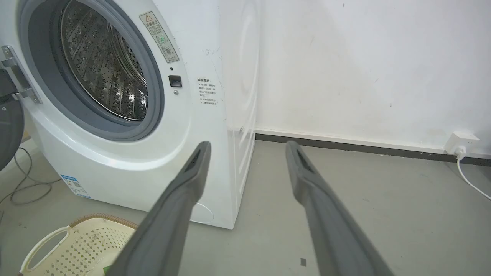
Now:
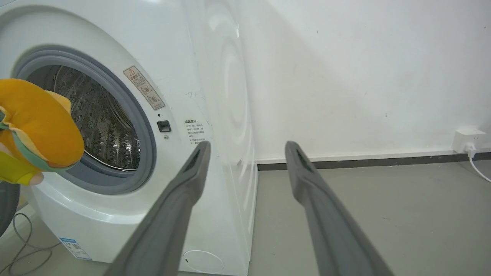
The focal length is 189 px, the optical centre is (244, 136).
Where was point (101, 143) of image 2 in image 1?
[104, 89]
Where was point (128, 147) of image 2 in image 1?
[131, 97]
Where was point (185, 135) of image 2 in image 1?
[196, 94]
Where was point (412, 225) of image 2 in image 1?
[388, 210]
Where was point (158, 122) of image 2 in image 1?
[169, 76]
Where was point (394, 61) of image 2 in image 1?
[414, 51]
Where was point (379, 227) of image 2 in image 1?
[358, 207]
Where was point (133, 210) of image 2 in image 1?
[136, 158]
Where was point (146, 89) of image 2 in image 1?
[162, 39]
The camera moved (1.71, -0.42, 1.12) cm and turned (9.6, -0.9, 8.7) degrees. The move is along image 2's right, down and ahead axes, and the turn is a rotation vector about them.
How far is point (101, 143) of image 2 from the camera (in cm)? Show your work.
In image 1: (104, 89)
Lens distortion: small
Without the rotation = (104, 89) rotated by (-9.6, 0.9, -8.7) degrees = (108, 142)
Disparity in x = 108 − 101 = 7 px, too small to triangulate
Depth ≈ 69.2 cm
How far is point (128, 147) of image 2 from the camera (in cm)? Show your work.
In image 1: (131, 97)
Lens distortion: small
Without the rotation = (131, 97) rotated by (-9.6, 0.9, -8.7) degrees = (134, 146)
Disparity in x = 134 − 128 = 6 px, too small to triangulate
Depth ≈ 73.3 cm
